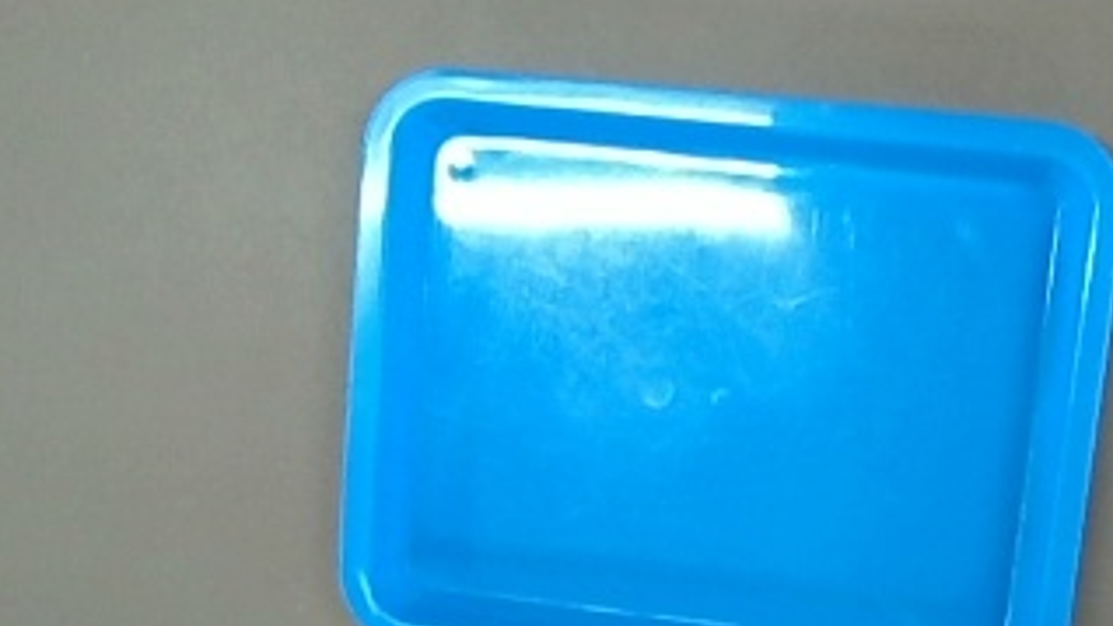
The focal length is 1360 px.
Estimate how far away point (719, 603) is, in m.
0.64
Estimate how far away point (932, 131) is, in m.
0.57
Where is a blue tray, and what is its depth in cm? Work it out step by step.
Position in the image: (729, 438)
Opposite edges: (353, 343), (1096, 436)
Apparent size = sqrt((1096 - 353)^2 + (436 - 343)^2) = 749 px
Physical size ≈ 33.4 cm
Distance from the camera = focal length * physical size / apparent size = 1360 * 33.4 / 749 = 60.6 cm
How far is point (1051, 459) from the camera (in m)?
0.60
